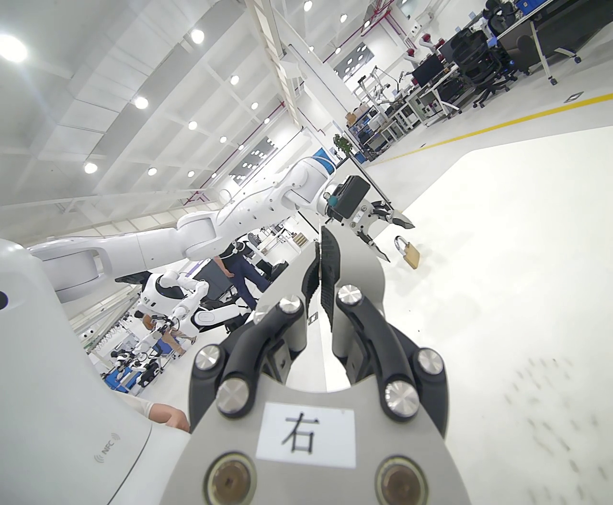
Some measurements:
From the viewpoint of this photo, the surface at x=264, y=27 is 11.0ft away.
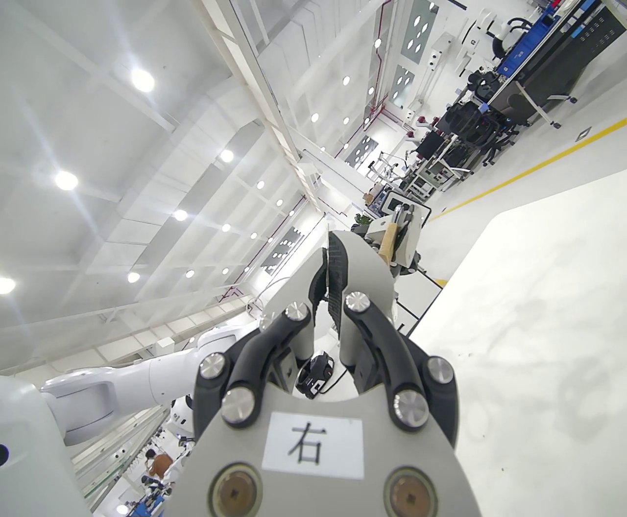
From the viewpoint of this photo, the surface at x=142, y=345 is 14.5ft away.
